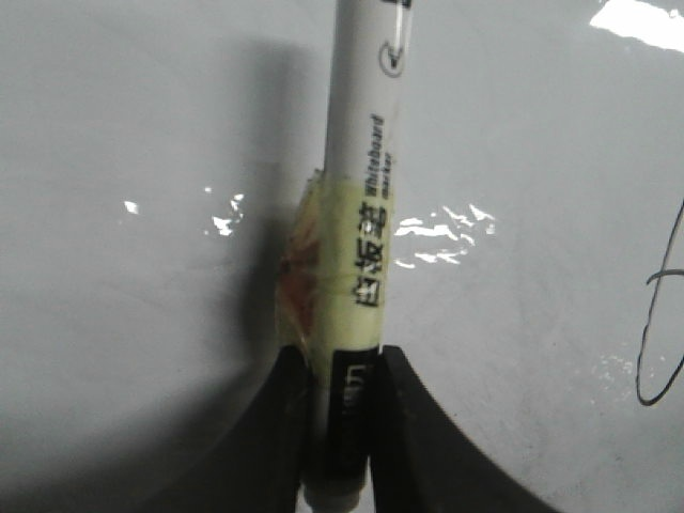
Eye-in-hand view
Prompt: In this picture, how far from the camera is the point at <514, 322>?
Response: Approximately 16.3 centimeters.

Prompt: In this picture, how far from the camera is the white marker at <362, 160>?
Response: Approximately 9.4 centimeters.

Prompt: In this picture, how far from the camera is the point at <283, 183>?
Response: Approximately 12.8 centimeters.

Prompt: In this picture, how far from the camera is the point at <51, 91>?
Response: Approximately 10.6 centimeters.

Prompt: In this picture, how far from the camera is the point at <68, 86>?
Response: Approximately 10.7 centimeters.

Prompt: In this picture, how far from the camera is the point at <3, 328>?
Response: Approximately 10.7 centimeters.

